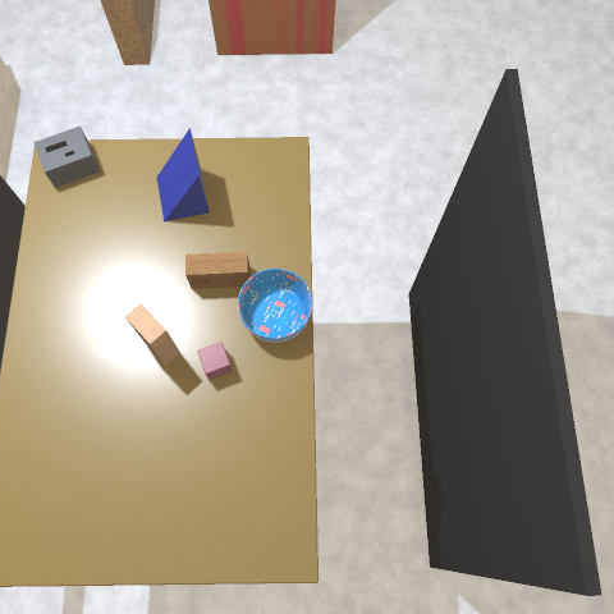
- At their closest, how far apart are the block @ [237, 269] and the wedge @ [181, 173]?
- ~4 inches.
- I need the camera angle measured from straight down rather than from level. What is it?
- ~20 deg.
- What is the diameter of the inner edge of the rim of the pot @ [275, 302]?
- ~5 inches.
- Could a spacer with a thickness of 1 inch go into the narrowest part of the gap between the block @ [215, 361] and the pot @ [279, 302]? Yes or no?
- Yes.
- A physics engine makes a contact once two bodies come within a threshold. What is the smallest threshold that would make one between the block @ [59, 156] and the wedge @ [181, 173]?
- ~4 inches.
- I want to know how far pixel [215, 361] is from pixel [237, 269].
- ~6 inches.
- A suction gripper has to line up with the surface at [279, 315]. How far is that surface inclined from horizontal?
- ~0 deg.
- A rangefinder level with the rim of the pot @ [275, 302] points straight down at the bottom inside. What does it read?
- ~2 inches.
